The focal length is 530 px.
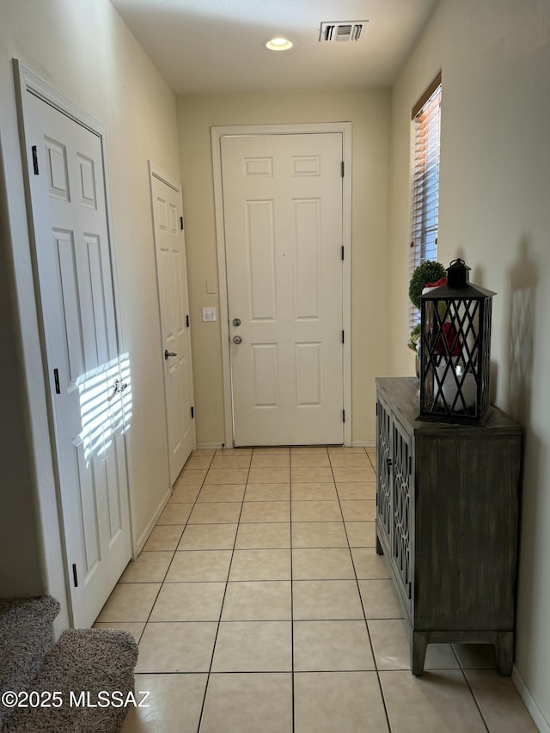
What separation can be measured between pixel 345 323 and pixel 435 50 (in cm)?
194

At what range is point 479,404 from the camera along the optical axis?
174 centimetres

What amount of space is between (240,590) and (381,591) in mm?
632

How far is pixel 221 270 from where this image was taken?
4.10 m

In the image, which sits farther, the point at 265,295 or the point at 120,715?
the point at 265,295

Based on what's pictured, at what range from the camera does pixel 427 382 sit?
1.82 metres

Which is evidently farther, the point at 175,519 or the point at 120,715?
the point at 175,519

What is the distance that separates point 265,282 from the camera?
410cm

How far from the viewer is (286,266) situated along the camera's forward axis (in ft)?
13.4

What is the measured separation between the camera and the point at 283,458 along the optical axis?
13.5ft

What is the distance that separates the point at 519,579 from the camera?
1738 millimetres

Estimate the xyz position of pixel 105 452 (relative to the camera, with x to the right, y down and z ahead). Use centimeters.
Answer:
(-75, 38, 233)

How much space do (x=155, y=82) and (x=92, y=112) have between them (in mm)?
1269

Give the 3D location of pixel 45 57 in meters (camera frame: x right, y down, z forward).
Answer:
(-0.81, -1.09, 1.87)

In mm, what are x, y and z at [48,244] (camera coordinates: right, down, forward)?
(-788, -424, 1842)

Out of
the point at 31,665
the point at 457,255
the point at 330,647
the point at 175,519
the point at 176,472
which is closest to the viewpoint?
the point at 31,665

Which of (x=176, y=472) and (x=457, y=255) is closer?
(x=457, y=255)

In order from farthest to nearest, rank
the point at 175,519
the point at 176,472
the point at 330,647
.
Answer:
the point at 176,472 > the point at 175,519 > the point at 330,647

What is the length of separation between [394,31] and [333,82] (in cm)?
85

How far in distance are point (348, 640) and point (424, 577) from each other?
49cm

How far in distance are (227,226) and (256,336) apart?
0.87 meters

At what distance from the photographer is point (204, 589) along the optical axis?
241 cm

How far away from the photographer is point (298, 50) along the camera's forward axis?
3164 mm
